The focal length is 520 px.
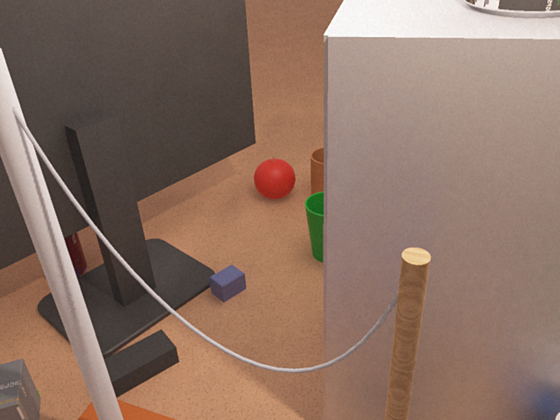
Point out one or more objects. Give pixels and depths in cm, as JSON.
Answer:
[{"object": "monitor", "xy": [164, 126], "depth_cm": 71.1}, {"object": "block", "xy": [227, 283], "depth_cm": 73.4}]

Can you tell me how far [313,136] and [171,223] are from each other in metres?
0.443

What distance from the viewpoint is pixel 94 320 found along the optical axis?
0.711 meters

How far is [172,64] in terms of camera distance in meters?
0.686

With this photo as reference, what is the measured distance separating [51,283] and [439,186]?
31.6 cm

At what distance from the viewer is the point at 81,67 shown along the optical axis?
1.949 ft

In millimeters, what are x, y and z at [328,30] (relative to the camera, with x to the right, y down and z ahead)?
(33, -121, 348)

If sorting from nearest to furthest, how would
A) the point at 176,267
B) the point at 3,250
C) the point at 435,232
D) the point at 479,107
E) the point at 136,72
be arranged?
the point at 479,107 → the point at 435,232 → the point at 3,250 → the point at 136,72 → the point at 176,267

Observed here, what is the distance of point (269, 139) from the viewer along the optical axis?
1.207 metres

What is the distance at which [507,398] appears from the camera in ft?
1.542

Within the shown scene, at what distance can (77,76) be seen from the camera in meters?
0.594

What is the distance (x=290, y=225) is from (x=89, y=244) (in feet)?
1.129

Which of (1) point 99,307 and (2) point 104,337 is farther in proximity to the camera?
(1) point 99,307

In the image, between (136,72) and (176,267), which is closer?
(136,72)

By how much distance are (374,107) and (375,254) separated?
125mm

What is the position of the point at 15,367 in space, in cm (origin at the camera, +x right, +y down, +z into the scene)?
(-29.1, 17.3, 56.8)

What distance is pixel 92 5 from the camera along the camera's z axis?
57.9 cm

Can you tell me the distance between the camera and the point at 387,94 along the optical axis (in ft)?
1.131
